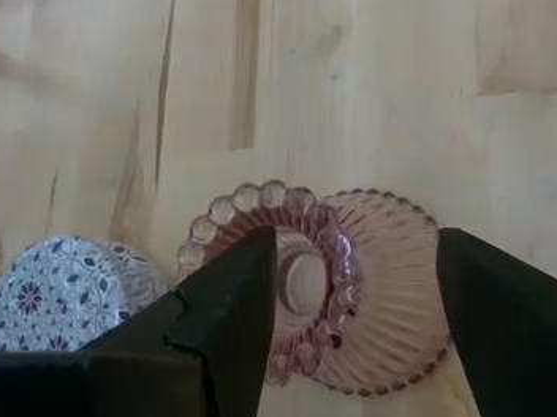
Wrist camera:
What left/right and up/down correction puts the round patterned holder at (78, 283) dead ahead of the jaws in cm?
The move is 8.9 centimeters to the left and 4.2 centimeters down.
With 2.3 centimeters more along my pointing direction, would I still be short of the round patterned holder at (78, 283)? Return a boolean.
True
